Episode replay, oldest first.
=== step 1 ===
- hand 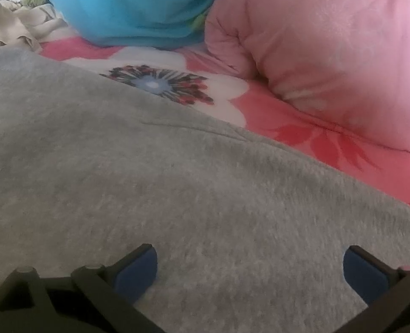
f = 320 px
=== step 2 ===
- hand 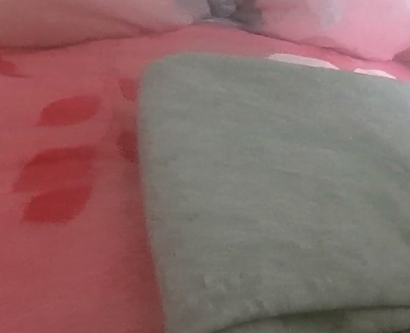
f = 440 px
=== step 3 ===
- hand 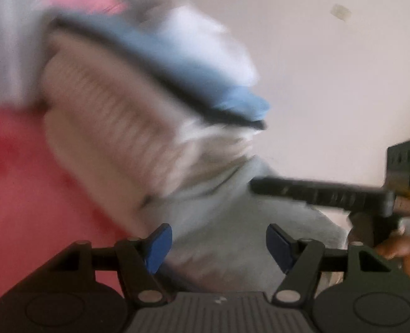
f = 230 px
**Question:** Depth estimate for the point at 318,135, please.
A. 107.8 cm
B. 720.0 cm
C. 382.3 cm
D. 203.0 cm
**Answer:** A. 107.8 cm

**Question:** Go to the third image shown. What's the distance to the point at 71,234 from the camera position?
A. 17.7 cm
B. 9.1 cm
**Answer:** A. 17.7 cm

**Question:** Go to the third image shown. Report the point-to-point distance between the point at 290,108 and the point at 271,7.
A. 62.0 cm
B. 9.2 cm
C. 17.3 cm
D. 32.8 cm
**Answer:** A. 62.0 cm

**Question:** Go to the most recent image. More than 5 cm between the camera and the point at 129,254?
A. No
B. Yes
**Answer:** B. Yes

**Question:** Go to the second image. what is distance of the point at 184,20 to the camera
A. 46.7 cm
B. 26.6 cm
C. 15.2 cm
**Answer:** A. 46.7 cm

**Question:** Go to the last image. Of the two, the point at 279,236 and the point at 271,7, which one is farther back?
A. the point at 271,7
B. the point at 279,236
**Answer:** A. the point at 271,7

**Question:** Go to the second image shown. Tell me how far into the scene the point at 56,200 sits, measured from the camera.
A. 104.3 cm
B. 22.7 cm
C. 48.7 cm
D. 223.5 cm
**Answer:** B. 22.7 cm

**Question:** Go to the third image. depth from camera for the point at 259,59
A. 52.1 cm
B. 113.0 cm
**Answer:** B. 113.0 cm

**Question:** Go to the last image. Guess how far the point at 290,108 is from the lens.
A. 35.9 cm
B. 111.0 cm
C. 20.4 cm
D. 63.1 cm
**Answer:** B. 111.0 cm

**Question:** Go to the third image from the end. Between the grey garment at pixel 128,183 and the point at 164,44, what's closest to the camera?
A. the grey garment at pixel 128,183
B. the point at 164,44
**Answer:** A. the grey garment at pixel 128,183

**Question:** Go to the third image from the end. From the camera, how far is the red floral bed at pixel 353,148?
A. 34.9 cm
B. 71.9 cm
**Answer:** A. 34.9 cm

